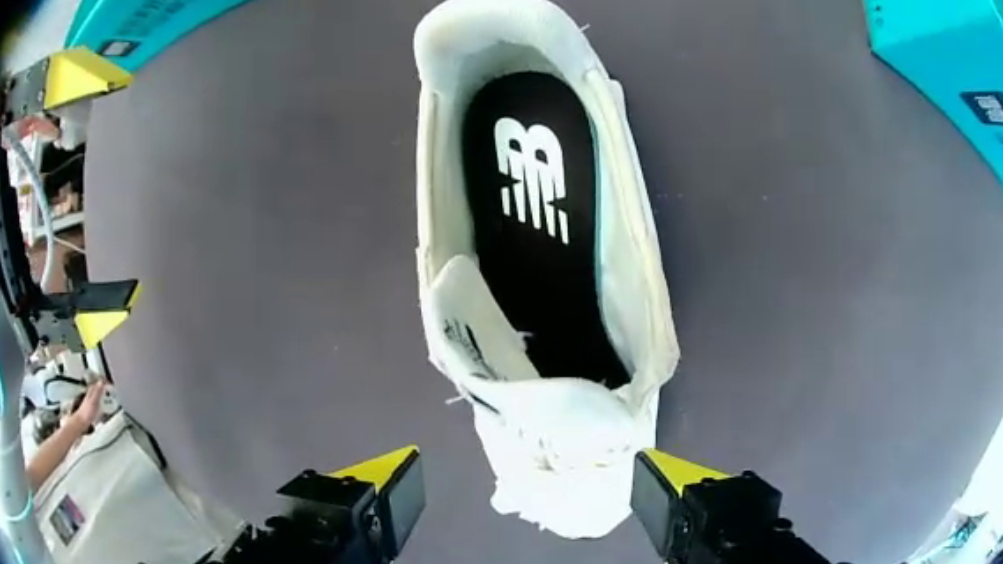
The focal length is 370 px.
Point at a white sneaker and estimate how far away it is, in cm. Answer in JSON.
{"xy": [542, 279], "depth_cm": 17.7}
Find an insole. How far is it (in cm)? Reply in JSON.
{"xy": [529, 161], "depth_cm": 15.3}
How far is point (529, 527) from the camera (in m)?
0.29
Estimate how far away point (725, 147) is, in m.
0.17
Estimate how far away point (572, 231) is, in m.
0.16
